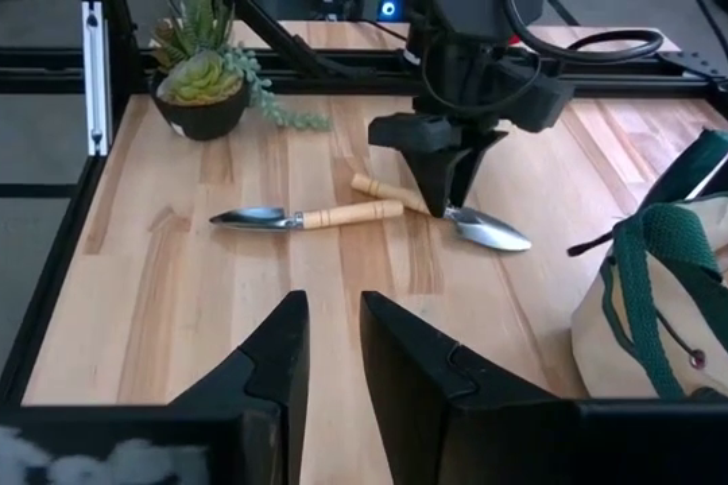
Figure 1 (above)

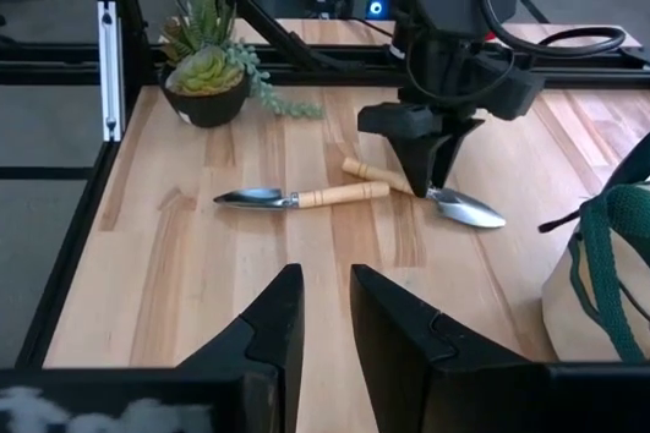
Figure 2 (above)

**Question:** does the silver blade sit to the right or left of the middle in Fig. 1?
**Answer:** right

